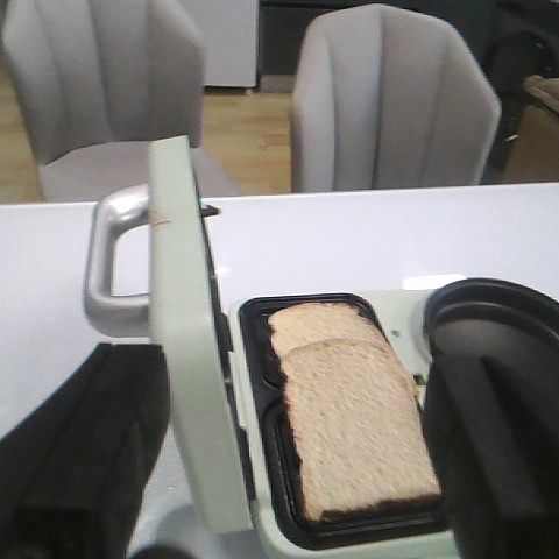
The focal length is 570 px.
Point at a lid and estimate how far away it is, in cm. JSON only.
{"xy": [184, 302], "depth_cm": 28.3}
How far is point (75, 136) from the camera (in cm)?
154.9
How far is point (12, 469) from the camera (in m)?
0.075
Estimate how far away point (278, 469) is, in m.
0.424
